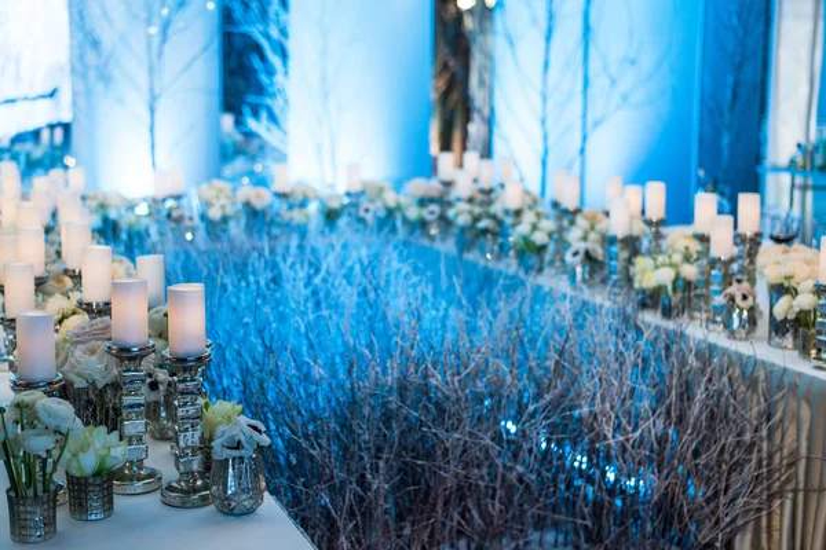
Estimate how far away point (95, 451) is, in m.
1.57
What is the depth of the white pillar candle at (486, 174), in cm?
527.0
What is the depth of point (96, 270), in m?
2.25
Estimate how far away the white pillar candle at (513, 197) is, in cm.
450.4
